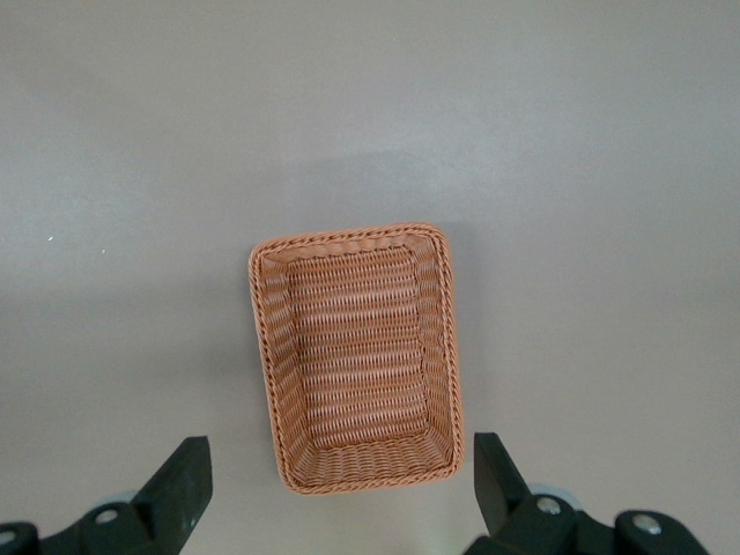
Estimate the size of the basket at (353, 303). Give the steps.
True span ≈ 33.0 cm
Opposite edges: (345, 230), (373, 487)
Span in pixels = sqrt((373 - 345)^2 + (487 - 230)^2) = 259 px
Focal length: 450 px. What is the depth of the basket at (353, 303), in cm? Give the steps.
Depth = focal length * true span / span in pixels = 450 * 33.0 / 259 = 57.3 cm
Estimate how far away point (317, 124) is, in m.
0.57
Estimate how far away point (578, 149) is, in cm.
58.1
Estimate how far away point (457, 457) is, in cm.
57.4
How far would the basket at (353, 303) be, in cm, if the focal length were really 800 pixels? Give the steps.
Depth = focal length * true span / span in pixels = 800 * 33.0 / 259 = 101.9 cm
